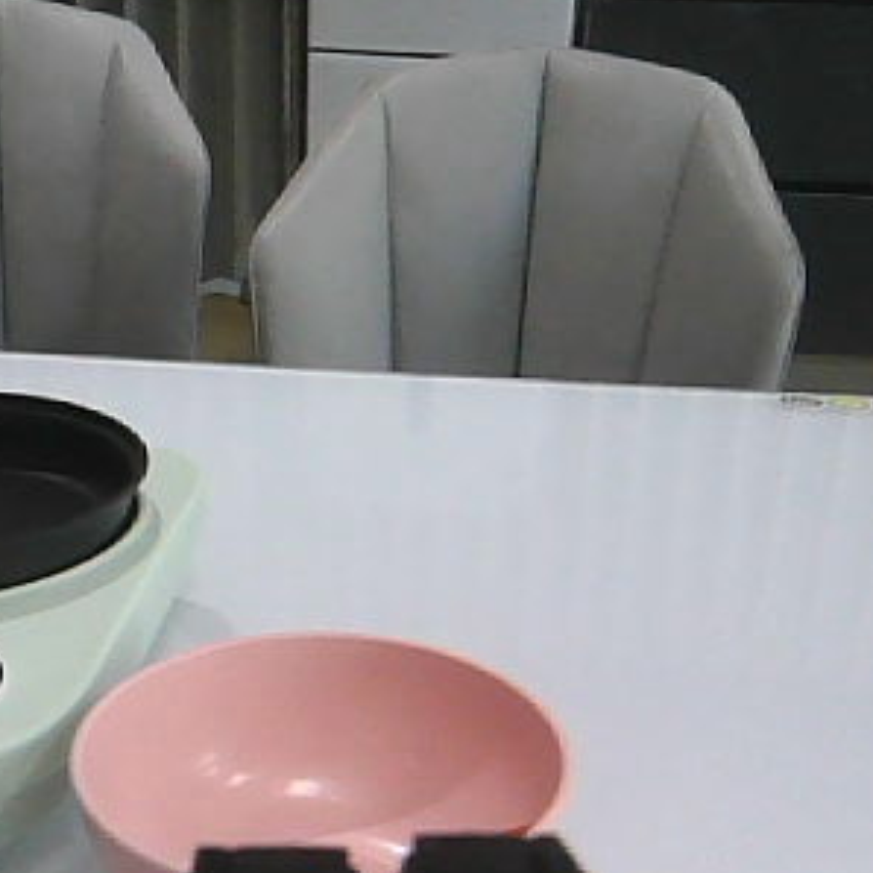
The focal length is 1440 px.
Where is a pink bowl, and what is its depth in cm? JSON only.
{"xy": [350, 742], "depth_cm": 43.9}
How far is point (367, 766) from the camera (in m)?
0.436
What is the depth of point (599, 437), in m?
0.805
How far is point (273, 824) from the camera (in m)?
0.425
